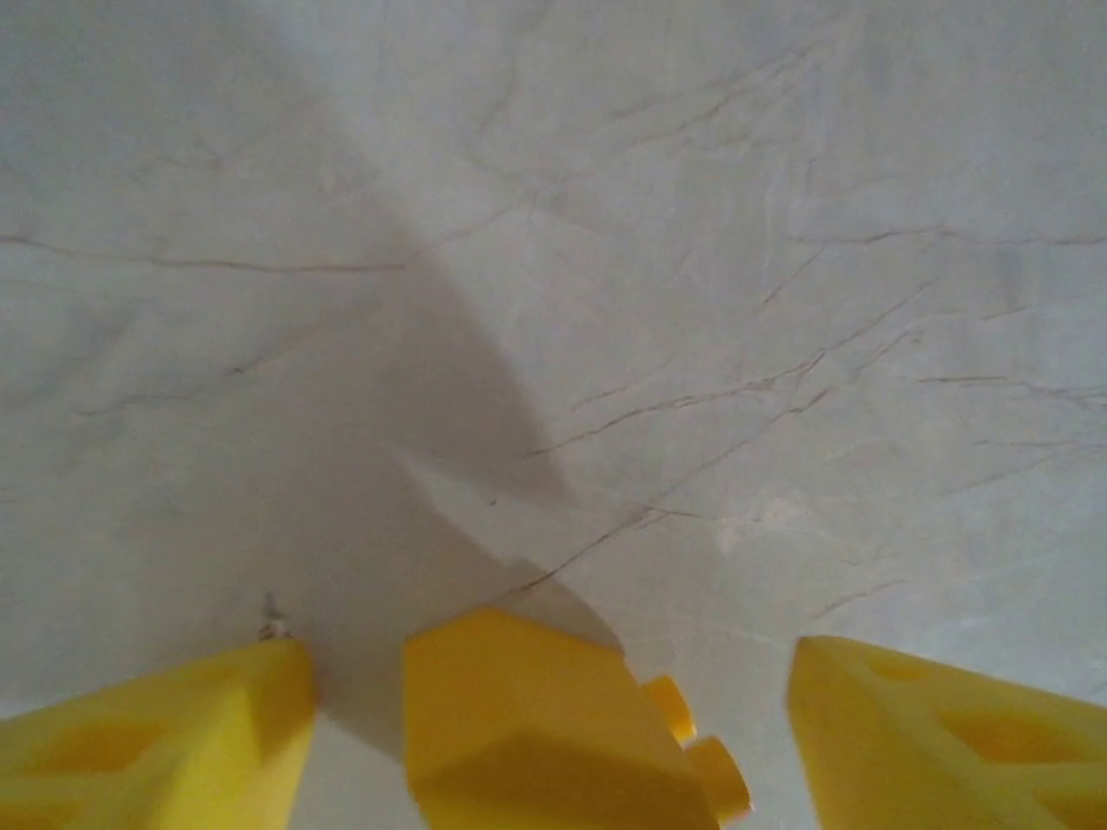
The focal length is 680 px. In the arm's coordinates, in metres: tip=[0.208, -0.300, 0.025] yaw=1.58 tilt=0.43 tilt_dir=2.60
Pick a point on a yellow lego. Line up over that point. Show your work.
Yellow lego: at (531, 730)
Going straight down, the gripper lands at: (549, 674)
Error right in the picture ≈ -0.008 m
Error up in the picture ≈ 0.004 m
Picture right, in the arm's axes = (cos(yaw), sin(yaw)) = (cos(1.58), sin(1.58)) = (-0.009, 1.000)
Picture up, in the arm's axes = (-sin(yaw), cos(yaw)) = (-1.000, -0.009)
Move = error right × picture right + error up × picture up = -0.008 × (-0.009, 1.000) + 0.004 × (-1.000, -0.009) = (-0.004, -0.008) m
Goal = tip + move = (0.208, -0.300) + (-0.004, -0.008) = (0.204, -0.308) m
Distance to move = √((-0.004)² + (-0.008)²) = 0.009 m
Lined up before the move (within 0.02 m)? 0.009 < 0.02, so yes
